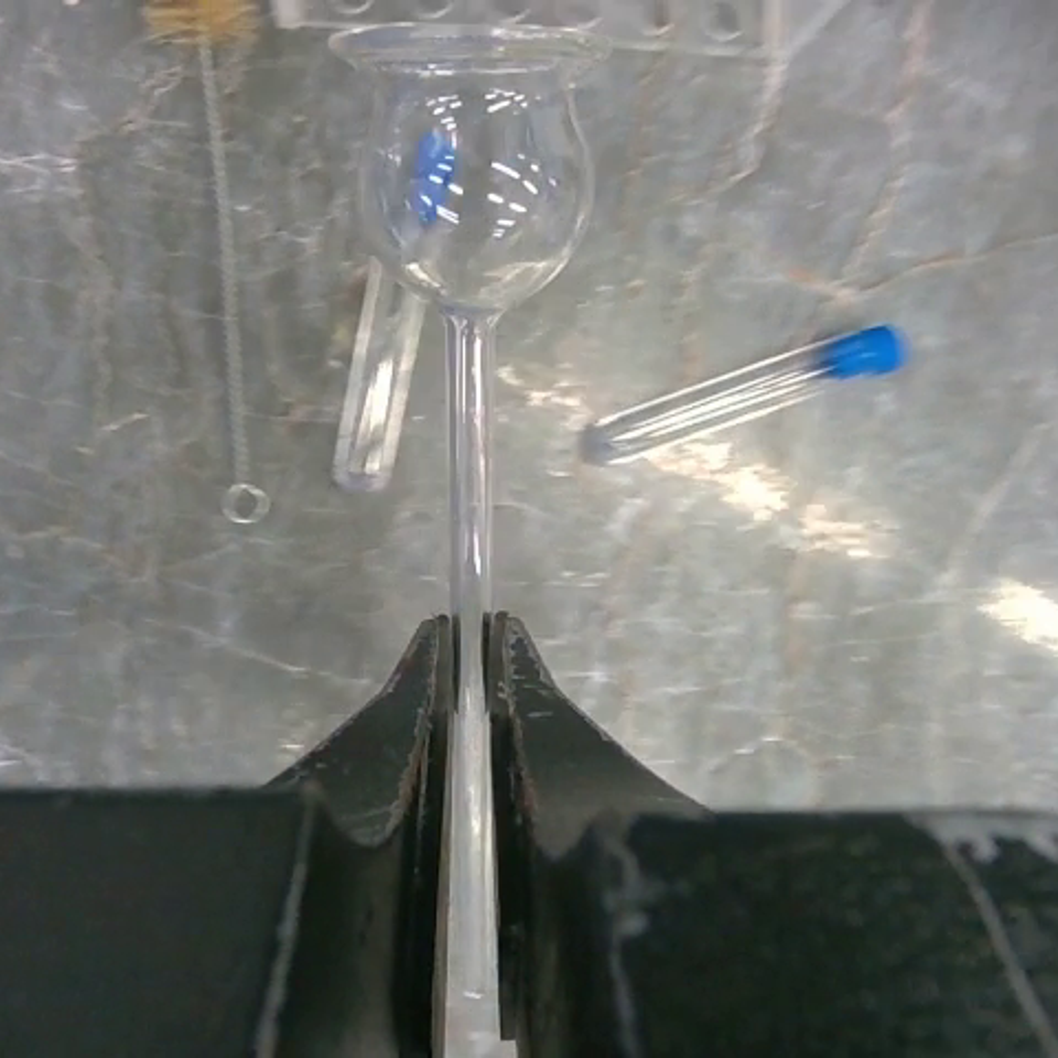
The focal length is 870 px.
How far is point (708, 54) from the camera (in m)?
0.223
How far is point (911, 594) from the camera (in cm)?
23.9
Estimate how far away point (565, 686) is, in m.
0.227
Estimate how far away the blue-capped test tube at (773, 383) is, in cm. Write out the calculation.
True size ≈ 8.8 cm
Opposite edges: (582, 449), (901, 340)
Apparent size = sqrt((901 - 582)^2 + (449 - 340)^2) = 337 px
Depth = focal length * true size / apparent size = 870 * 8.8 / 337 = 22.7 cm
